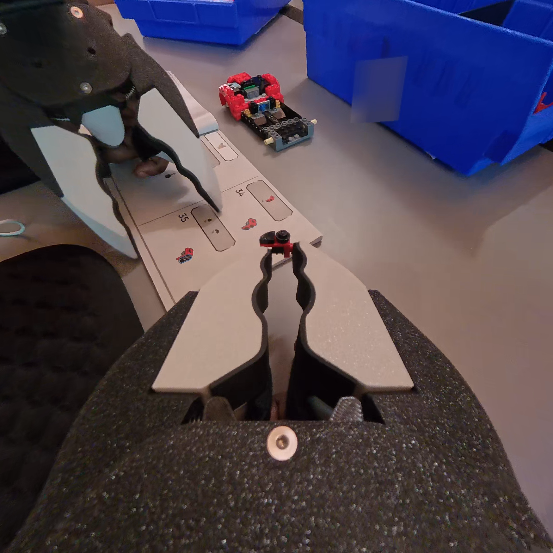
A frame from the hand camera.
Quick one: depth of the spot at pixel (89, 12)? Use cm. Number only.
15.5
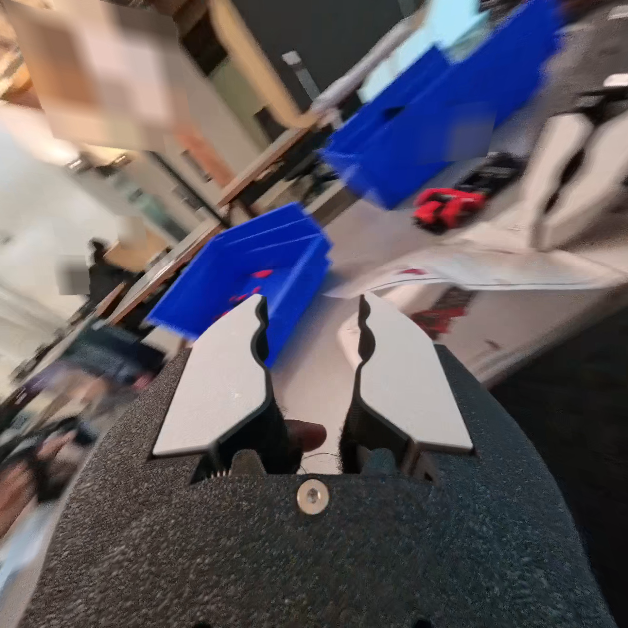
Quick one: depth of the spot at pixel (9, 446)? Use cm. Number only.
43.8
